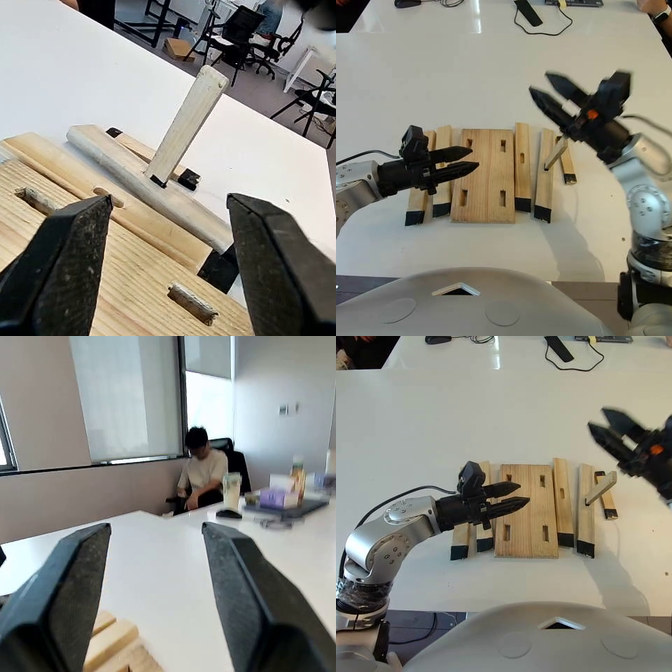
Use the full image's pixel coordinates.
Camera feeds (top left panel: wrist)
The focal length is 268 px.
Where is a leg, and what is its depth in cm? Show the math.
Position in the image: (180, 216)
Edge pixels: (71, 127), (230, 245)
Apparent size = √((230 - 71)² + (245 - 127)²) = 198 px
Actual size ≈ 20.8 cm
Depth = focal length · actual size / apparent size = 268 · 20.8 / 198 = 28.2 cm
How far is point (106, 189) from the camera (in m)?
0.240
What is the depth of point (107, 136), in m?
0.308
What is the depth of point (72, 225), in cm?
7.0
